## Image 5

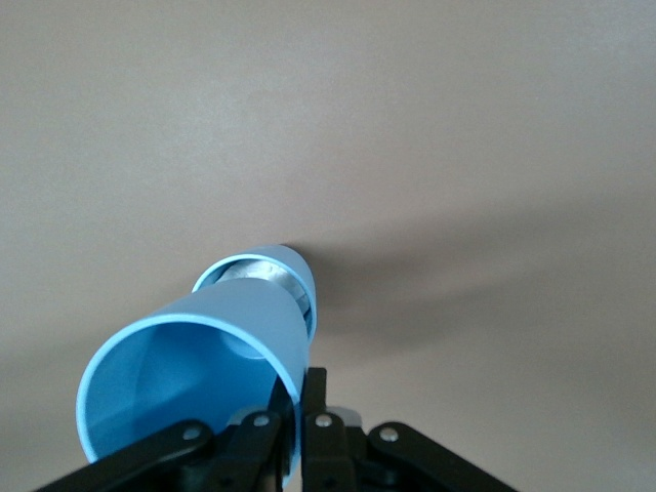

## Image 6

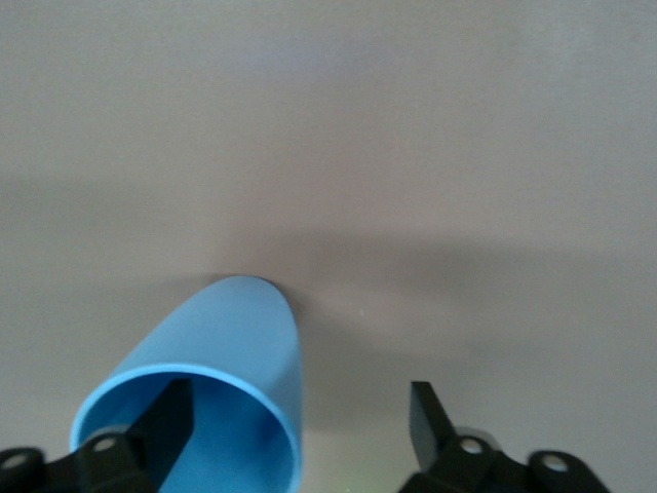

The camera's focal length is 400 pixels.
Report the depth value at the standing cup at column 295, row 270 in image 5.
roughly 9.7 inches
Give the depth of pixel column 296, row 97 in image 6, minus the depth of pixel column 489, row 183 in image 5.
-5.2 inches
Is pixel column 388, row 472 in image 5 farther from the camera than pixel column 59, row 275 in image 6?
no
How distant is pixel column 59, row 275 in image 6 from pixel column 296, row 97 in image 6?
roughly 6.6 inches
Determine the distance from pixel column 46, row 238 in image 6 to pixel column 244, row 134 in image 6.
roughly 5.0 inches
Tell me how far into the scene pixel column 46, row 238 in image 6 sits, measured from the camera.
roughly 8.6 inches
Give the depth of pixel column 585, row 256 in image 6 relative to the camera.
roughly 8.9 inches
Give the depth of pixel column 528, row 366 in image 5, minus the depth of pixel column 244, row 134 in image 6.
6.0 inches
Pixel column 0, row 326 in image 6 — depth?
roughly 9.3 inches
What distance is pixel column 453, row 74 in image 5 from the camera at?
roughly 12.4 inches
